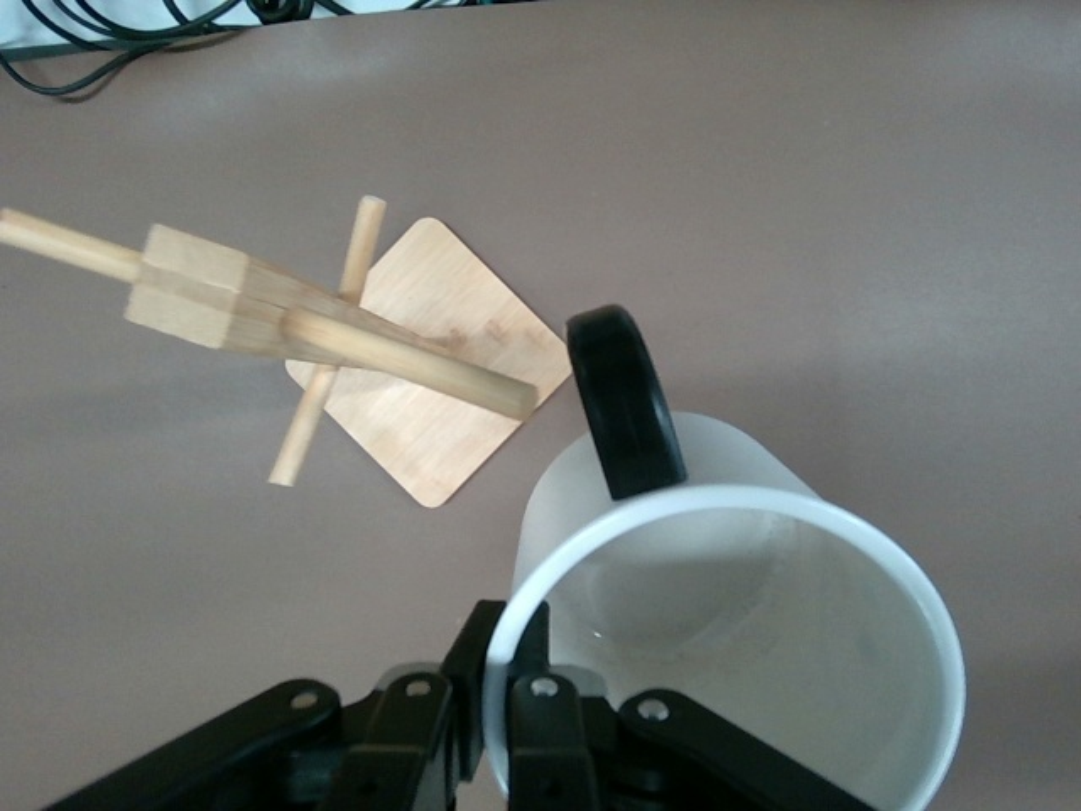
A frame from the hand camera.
### If you measured the black handle with a tape, what would you get along its longest side (mm)? Tell me briefly.
About 37 mm.

### I'm curious how wide the black handle is. [mm] Tell me briefly.
Around 15 mm, I'd say.

### For this image, determine the depth of the cup. [mm] Answer in a sentence.
I'd say 191 mm.

### The black handle and the rack: which one is nearer to the camera? Answer in a sentence.
It looks like the black handle is nearer.

